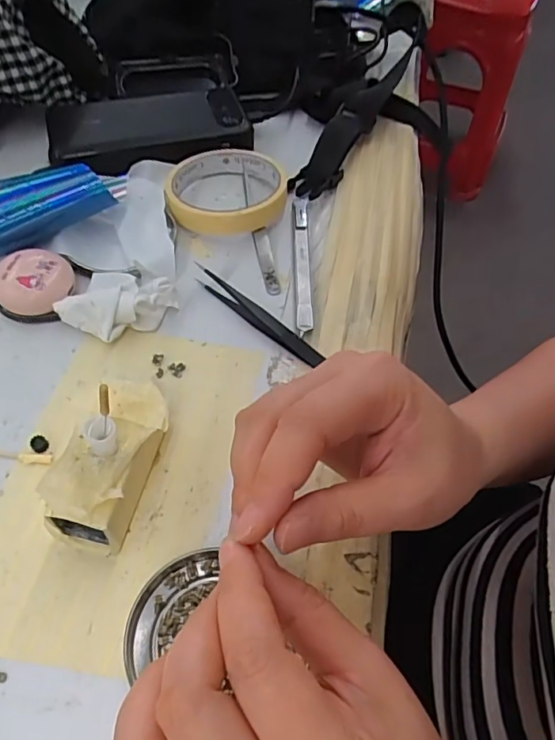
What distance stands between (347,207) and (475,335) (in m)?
1.772

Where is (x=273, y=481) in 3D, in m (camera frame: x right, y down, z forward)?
(-0.002, 0.037, 0.164)

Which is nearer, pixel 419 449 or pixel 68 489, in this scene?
pixel 419 449

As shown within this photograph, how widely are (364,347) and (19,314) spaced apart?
21.6cm

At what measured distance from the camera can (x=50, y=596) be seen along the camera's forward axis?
22.2 centimetres

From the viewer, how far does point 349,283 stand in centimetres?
36.0

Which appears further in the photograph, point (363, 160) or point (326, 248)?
point (363, 160)

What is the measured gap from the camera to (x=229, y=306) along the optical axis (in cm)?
34.4

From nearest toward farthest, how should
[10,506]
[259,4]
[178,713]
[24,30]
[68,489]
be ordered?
1. [178,713]
2. [68,489]
3. [10,506]
4. [24,30]
5. [259,4]

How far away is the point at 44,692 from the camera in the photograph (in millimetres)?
196

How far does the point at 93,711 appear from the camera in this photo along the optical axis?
19.3 cm

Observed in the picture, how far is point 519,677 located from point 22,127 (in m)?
0.527

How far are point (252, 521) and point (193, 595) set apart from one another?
0.292 ft

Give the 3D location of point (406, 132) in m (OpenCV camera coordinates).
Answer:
(0.111, -0.204, 0.495)

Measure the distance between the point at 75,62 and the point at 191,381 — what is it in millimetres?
320

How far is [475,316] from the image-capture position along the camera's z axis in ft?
6.606

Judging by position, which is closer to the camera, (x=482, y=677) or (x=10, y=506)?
(x=10, y=506)

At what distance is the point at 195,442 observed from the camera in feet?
0.919

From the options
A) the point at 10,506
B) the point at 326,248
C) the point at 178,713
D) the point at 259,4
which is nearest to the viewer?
the point at 178,713

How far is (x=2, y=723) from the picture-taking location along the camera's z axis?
0.617 ft

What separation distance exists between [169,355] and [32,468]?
10.3cm

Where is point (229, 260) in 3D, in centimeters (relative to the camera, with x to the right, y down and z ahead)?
(-3.5, -7.4, 37.2)

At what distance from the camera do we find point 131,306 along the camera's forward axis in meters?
0.312
